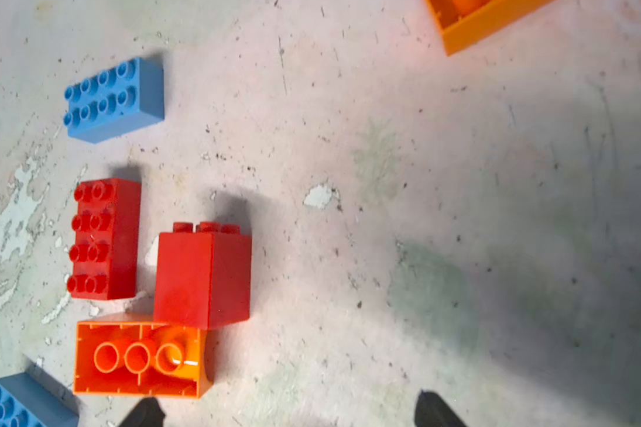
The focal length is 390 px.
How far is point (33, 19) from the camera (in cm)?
32.8
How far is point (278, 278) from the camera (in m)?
0.189
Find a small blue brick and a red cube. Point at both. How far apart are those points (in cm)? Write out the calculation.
Small blue brick: pixel (29, 426), depth ~ 23.4 cm
Red cube: pixel (205, 255), depth ~ 17.1 cm
Offset across the image ~ 15.7 cm
Depth offset = 23.4 - 17.1 = 6.3 cm
Straight-line distance = sqrt(offset across the image**2 + depth offset**2) = sqrt(15.7**2 + 6.3**2) = 16.9 cm
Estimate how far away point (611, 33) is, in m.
0.140
